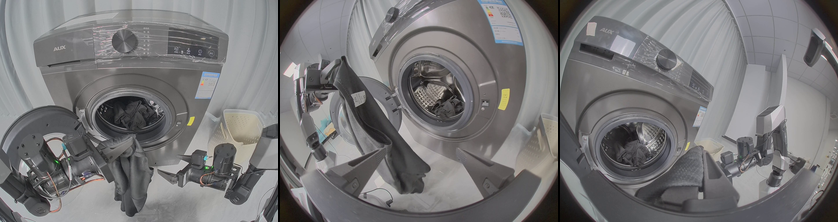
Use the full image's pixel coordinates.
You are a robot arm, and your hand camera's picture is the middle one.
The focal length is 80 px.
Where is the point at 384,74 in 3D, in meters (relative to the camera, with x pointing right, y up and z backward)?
(-0.192, 0.200, -0.364)

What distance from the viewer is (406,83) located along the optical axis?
0.35m

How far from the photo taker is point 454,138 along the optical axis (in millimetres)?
313

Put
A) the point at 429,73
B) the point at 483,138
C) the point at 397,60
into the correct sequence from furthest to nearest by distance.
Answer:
the point at 429,73
the point at 397,60
the point at 483,138

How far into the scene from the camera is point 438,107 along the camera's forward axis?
45.8 cm

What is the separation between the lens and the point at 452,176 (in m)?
0.35

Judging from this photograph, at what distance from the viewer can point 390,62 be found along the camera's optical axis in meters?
0.28

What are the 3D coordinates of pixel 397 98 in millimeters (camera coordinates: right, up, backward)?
(-125, 68, -416)

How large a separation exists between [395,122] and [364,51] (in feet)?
5.72

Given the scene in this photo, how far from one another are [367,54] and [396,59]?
1.47 m

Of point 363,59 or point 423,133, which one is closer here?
point 423,133

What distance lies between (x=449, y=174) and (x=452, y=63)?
1.904 feet

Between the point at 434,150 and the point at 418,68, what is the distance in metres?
0.65

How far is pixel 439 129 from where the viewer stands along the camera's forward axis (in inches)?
13.48

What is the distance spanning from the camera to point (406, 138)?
31.09 inches

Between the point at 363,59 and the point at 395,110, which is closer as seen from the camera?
the point at 395,110

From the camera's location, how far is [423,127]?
0.43m

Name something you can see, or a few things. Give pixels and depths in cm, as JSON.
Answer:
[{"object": "drum", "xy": [430, 86], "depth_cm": 61.1}]
